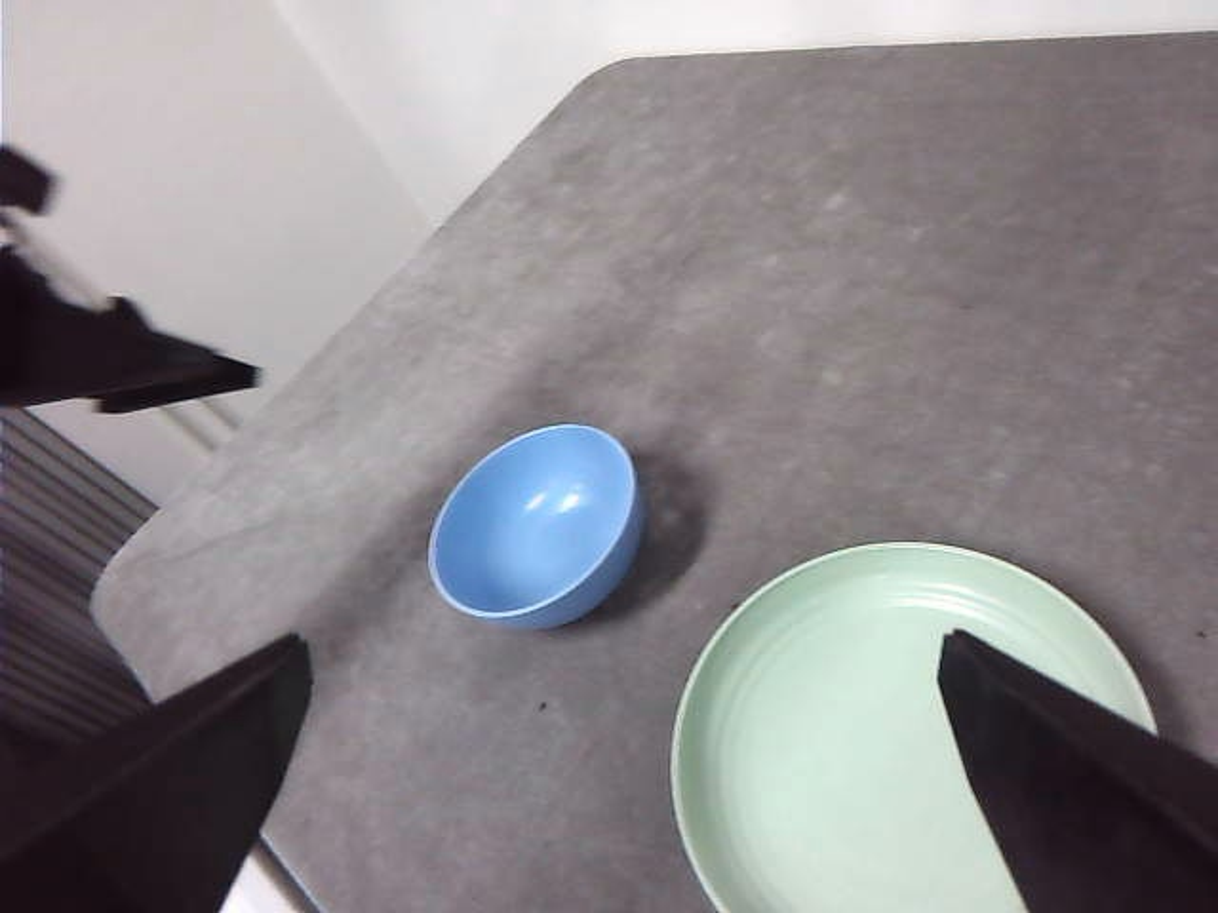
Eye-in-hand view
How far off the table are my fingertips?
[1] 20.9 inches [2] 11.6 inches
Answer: 2
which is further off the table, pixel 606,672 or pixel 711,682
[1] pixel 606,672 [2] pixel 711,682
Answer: 2
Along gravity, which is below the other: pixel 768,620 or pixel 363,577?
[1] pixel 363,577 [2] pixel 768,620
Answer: 1
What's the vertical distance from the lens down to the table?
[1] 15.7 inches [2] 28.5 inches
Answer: 1
